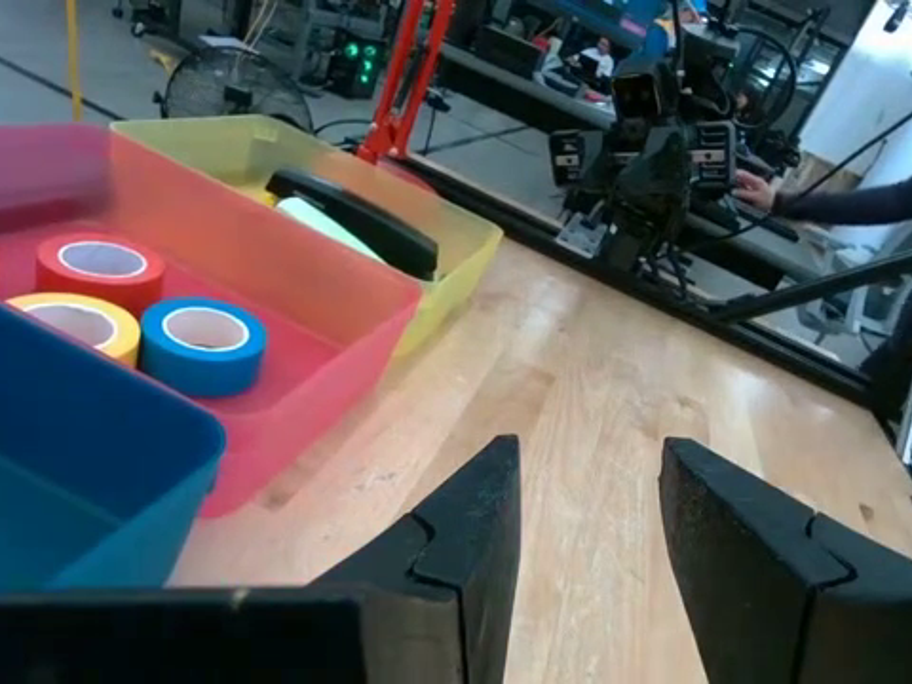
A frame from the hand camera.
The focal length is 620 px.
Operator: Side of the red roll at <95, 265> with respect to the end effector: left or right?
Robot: left
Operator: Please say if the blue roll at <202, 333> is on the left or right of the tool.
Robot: left
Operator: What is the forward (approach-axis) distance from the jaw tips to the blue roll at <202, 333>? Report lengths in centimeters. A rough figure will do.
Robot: 23 cm
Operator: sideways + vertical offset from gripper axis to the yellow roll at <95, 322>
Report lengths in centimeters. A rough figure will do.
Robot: left: 23 cm, down: 4 cm
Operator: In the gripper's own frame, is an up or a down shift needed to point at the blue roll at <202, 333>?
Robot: down
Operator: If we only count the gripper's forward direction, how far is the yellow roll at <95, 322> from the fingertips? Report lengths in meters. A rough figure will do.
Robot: 0.20 m
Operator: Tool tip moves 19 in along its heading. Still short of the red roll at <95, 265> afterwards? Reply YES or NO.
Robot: NO
